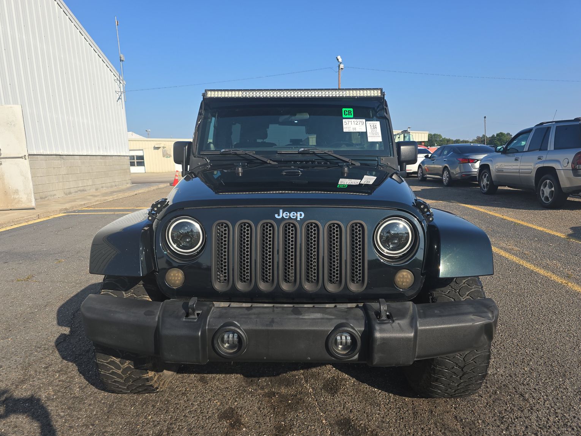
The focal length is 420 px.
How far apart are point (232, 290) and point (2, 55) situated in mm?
12332

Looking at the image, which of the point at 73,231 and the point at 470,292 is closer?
the point at 470,292

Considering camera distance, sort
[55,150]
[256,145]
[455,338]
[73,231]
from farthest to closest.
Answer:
[55,150] > [73,231] > [256,145] > [455,338]

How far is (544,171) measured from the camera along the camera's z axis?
8991 millimetres

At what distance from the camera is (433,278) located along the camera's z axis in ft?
7.51

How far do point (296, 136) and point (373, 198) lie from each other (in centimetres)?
144

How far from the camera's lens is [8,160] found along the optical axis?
980 cm

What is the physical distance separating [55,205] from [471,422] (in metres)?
11.7

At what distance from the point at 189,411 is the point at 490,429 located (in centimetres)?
165

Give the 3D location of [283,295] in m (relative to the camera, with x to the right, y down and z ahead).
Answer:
(-0.04, 0.40, 2.17)

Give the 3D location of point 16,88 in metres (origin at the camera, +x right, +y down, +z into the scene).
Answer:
(-7.45, -3.52, 11.51)

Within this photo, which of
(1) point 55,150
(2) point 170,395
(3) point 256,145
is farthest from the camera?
(1) point 55,150

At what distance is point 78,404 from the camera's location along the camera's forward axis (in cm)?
244

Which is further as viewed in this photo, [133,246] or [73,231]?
[73,231]

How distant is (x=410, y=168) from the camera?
1913 cm

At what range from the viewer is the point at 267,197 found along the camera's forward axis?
2.23 metres

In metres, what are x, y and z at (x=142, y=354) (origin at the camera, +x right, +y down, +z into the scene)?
(-0.74, 0.68, 2.09)

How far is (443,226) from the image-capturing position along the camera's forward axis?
2.33 m

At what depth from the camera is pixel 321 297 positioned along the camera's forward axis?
218 centimetres

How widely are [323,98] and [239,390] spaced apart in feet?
8.04

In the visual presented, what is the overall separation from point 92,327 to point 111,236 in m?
0.49

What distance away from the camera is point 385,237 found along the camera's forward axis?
7.13 feet

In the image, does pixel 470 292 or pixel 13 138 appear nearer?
pixel 470 292
